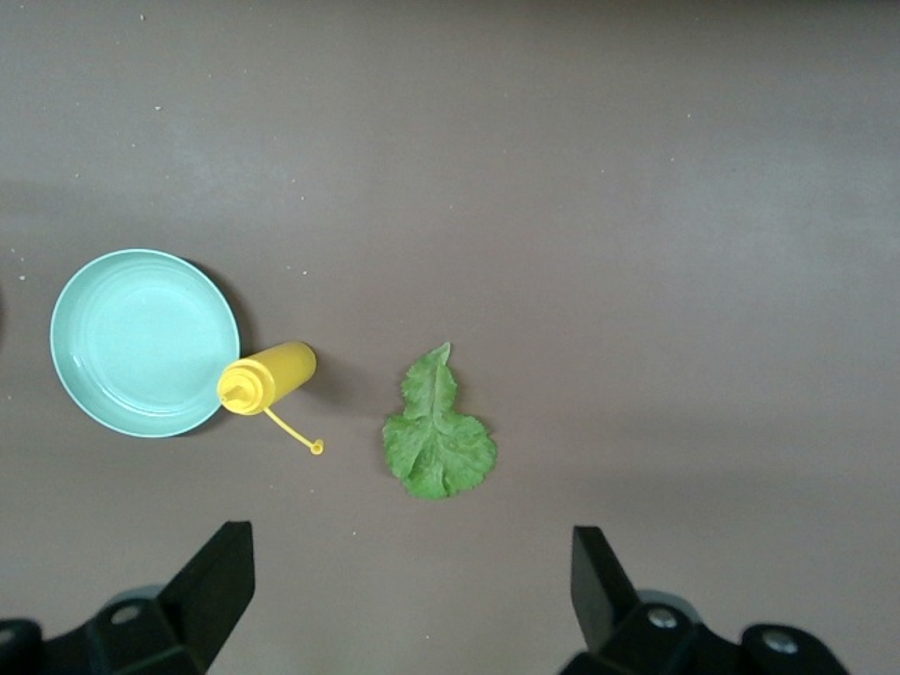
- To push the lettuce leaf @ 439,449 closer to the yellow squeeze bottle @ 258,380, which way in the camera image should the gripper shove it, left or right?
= left
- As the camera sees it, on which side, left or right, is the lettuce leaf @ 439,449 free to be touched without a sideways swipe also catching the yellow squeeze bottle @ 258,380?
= right
